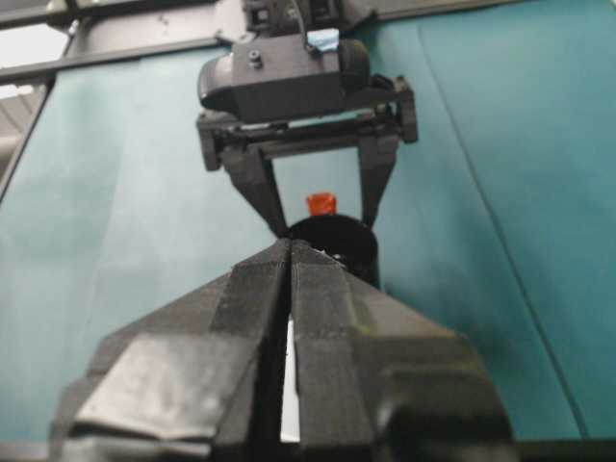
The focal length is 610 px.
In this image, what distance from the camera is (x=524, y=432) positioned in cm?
36.8

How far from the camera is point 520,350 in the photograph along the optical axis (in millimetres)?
410

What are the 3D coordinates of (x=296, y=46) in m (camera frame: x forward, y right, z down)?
(0.308, -0.012, -0.109)

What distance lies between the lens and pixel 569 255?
46.6 centimetres

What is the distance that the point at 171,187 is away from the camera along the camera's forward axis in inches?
23.37

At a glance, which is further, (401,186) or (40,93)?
(40,93)

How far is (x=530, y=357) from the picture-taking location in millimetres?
405

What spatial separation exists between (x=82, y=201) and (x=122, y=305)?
162 mm

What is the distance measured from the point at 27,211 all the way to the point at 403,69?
440 millimetres

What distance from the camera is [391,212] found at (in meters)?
0.527

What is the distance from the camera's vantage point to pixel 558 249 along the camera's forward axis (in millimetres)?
472

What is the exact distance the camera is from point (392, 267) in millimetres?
480

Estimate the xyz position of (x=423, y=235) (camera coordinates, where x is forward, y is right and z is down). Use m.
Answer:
(0.502, 0.086, -0.020)

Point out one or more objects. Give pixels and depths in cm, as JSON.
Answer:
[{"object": "holder", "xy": [332, 241], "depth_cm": 44.0}]

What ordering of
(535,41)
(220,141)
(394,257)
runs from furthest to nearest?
(535,41) → (394,257) → (220,141)

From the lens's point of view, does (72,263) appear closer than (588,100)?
Yes

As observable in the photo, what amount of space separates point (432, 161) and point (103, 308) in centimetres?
32.4

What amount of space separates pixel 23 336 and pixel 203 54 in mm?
469
